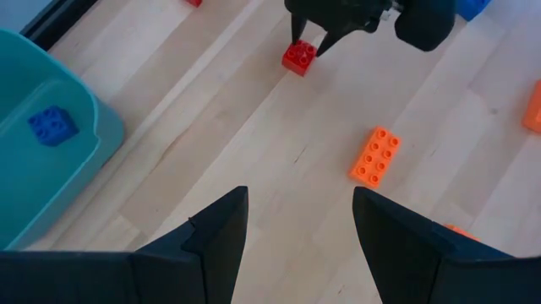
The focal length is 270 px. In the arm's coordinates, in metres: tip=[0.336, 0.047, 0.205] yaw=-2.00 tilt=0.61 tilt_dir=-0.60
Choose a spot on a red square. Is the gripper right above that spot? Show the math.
Red square: at (299, 55)
Going straight down, the gripper lands at: (262, 218)
Error right in the picture ≈ 0.041 m
Error up in the picture ≈ 0.185 m
Picture right, in the arm's axes = (cos(yaw), sin(yaw)) = (cos(-2.00), sin(-2.00)) = (-0.416, -0.909)
Picture up, in the arm's axes = (-sin(yaw), cos(yaw)) = (0.909, -0.416)
Move = error right · picture right + error up · picture up = 0.041 · (-0.416, -0.909) + 0.185 · (0.909, -0.416) = (0.151, -0.114) m
Goal = tip + move = (0.336, 0.047) + (0.151, -0.114) = (0.487, -0.067) m
Length of the move = √(0.151² + (-0.114)²) = 0.189 m
Lined up (within 0.02 m)? 0.189 ≥ 0.02, so no
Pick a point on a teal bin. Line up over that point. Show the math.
Teal bin: at (47, 172)
Going straight down, the gripper lands at: (262, 218)
Error right in the picture ≈ -0.239 m
Error up in the picture ≈ 0.050 m
Picture right, in the arm's axes = (cos(yaw), sin(yaw)) = (cos(-2.00), sin(-2.00)) = (-0.416, -0.909)
Picture up, in the arm's axes = (-sin(yaw), cos(yaw)) = (0.909, -0.416)
Move = error right · picture right + error up · picture up = -0.239 · (-0.416, -0.909) + 0.050 · (0.909, -0.416) = (0.145, 0.196) m
Goal = tip + move = (0.336, 0.047) + (0.145, 0.196) = (0.481, 0.243) m
Length of the move = √(0.145² + 0.196²) = 0.244 m
Lined up before moving (within 0.02 m)? 0.244 ≥ 0.02, so no
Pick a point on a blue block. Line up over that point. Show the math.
Blue block: at (53, 127)
Going straight down, the gripper lands at: (262, 218)
Error right in the picture ≈ -0.223 m
Error up in the picture ≈ 0.094 m
Picture right, in the arm's axes = (cos(yaw), sin(yaw)) = (cos(-2.00), sin(-2.00)) = (-0.416, -0.909)
Picture up, in the arm's axes = (-sin(yaw), cos(yaw)) = (0.909, -0.416)
Move = error right · picture right + error up · picture up = -0.223 · (-0.416, -0.909) + 0.094 · (0.909, -0.416) = (0.178, 0.164) m
Goal = tip + move = (0.336, 0.047) + (0.178, 0.164) = (0.514, 0.211) m
Length of the move = √(0.178² + 0.164²) = 0.242 m
Lined up before moving (within 0.02 m)? 0.242 ≥ 0.02, so no
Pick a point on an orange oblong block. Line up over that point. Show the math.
Orange oblong block: at (378, 152)
Going straight down, the gripper lands at: (262, 218)
Error right in the picture ≈ 0.128 m
Error up in the picture ≈ 0.071 m
Picture right, in the arm's axes = (cos(yaw), sin(yaw)) = (cos(-2.00), sin(-2.00)) = (-0.416, -0.909)
Picture up, in the arm's axes = (-sin(yaw), cos(yaw)) = (0.909, -0.416)
Move = error right · picture right + error up · picture up = 0.128 · (-0.416, -0.909) + 0.071 · (0.909, -0.416) = (0.011, -0.146) m
Goal = tip + move = (0.336, 0.047) + (0.011, -0.146) = (0.347, -0.099) m
Length of the move = √(0.011² + (-0.146)²) = 0.146 m
Lined up before moving (within 0.02 m)? 0.146 ≥ 0.02, so no
